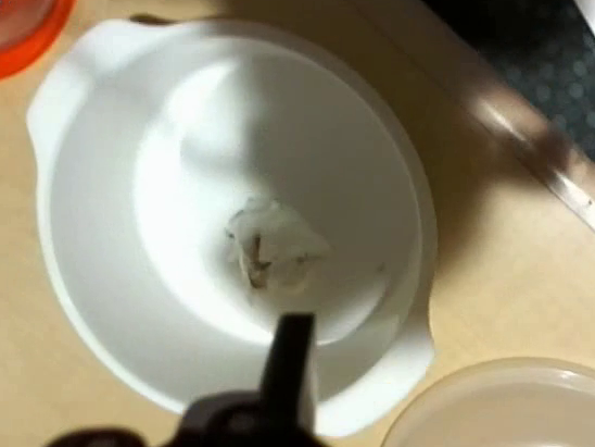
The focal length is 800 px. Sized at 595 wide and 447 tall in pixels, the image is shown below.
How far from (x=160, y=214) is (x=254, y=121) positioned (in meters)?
0.09

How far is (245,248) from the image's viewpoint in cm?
48.4

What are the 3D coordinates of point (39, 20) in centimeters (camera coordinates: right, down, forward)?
(-14.6, -11.6, 47.9)

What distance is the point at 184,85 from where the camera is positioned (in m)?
0.45

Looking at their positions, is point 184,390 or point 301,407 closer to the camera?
point 301,407

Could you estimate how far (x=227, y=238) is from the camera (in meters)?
0.49

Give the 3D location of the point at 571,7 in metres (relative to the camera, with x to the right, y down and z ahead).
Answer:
(0.253, -0.200, 0.722)

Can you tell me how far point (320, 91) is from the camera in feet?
1.44

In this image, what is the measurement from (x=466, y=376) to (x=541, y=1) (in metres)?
0.40

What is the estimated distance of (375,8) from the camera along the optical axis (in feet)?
1.48

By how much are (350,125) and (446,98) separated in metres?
0.06

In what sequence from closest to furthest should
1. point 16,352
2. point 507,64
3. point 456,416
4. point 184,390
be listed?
point 184,390
point 456,416
point 16,352
point 507,64

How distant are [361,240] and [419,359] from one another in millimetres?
88

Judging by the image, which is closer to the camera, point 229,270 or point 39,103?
point 39,103

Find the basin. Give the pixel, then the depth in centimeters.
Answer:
(108, 199), 47.7 centimeters

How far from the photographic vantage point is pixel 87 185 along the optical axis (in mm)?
464

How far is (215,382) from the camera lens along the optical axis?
18.31 inches

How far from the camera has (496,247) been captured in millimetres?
460
